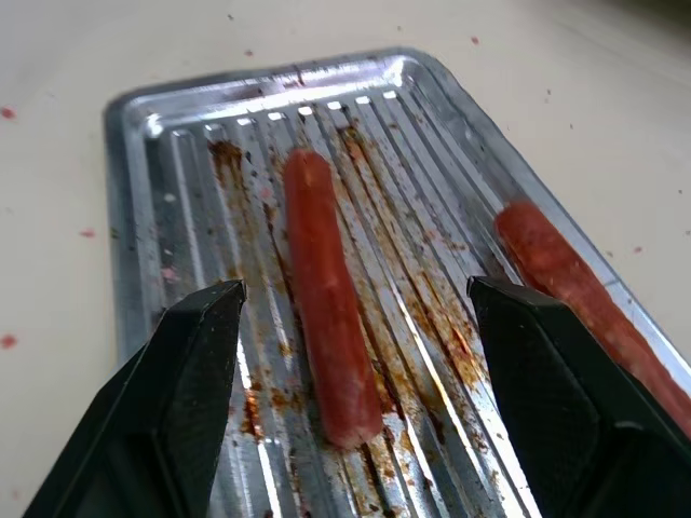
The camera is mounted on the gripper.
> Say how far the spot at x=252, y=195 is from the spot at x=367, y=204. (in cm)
Looks like 4.2 cm.
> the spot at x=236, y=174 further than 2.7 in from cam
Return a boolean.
True
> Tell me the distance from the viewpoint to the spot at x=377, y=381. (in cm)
Somewhere near 12.0 cm.
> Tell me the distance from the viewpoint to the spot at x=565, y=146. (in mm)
182 mm from the camera.
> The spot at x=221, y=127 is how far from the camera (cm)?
Depth: 17.0 cm.
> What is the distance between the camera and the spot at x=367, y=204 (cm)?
I'd say 15.6 cm.
